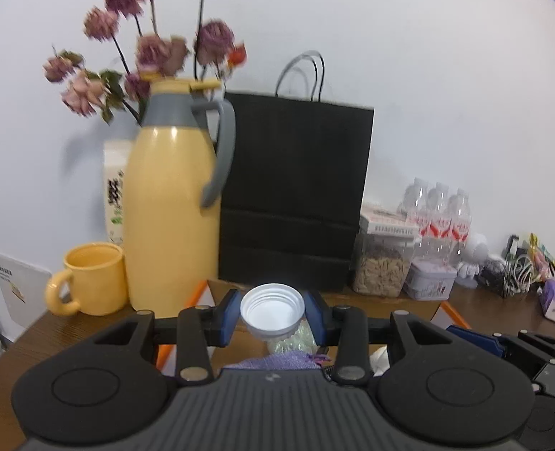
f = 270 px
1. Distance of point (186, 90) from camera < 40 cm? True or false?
true
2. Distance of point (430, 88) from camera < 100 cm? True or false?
true
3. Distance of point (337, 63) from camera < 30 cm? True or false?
false
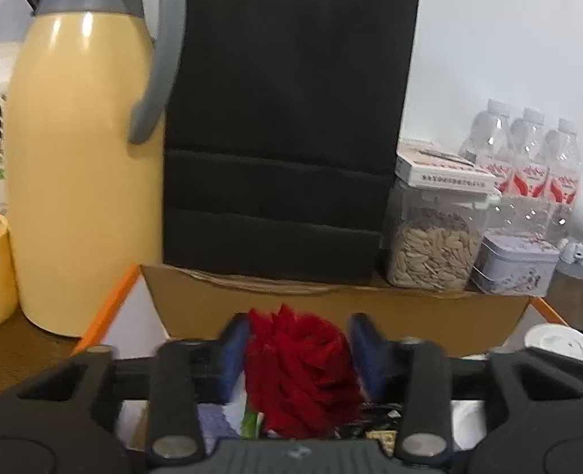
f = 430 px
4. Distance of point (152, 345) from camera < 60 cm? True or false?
true
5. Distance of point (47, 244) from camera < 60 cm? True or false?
true
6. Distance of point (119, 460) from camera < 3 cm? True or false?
false
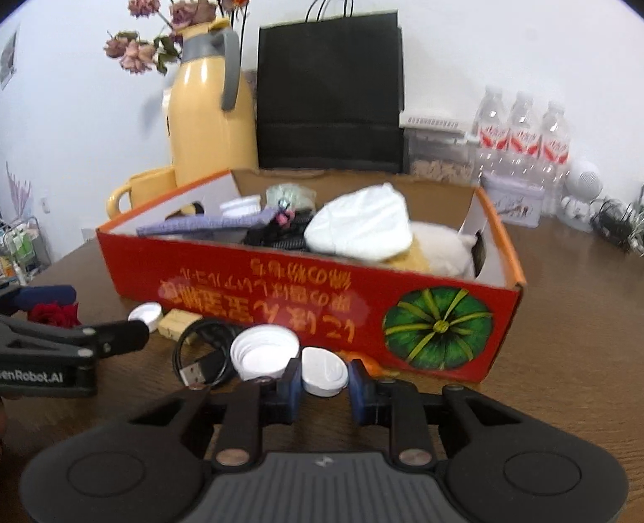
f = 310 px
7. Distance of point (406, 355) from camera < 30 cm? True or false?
true
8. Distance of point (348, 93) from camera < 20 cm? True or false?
false
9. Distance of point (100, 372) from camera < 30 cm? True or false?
true
